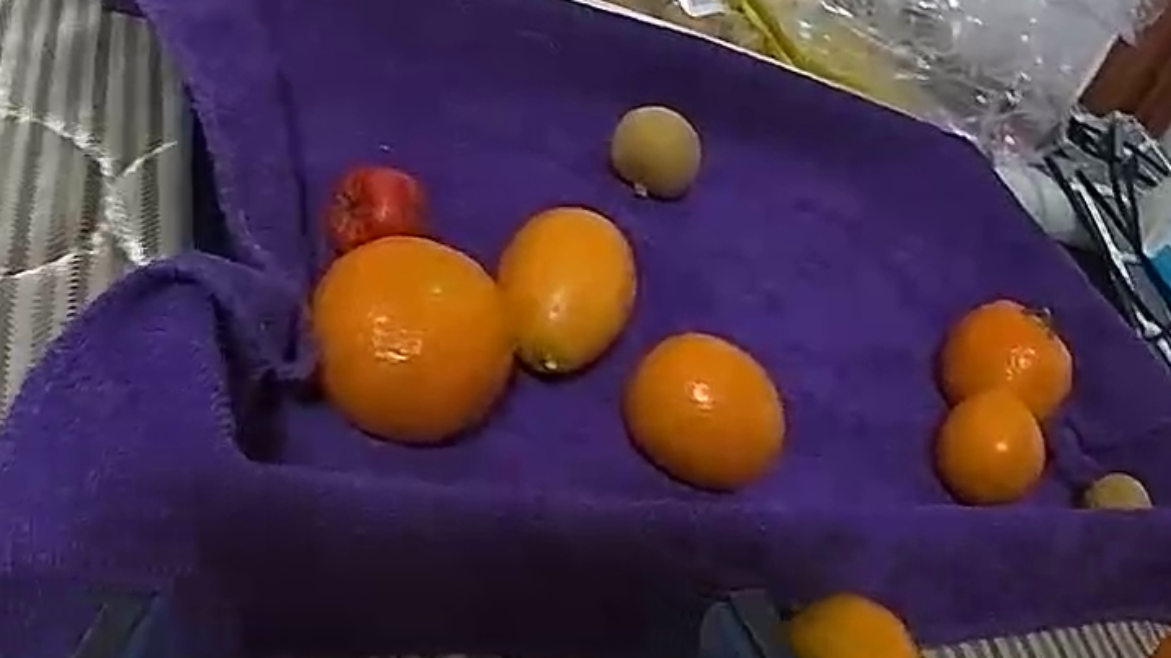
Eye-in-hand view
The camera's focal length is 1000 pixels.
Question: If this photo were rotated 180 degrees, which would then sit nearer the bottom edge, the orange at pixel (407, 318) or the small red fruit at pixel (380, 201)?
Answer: the small red fruit

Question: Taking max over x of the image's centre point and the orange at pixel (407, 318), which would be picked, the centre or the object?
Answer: the centre

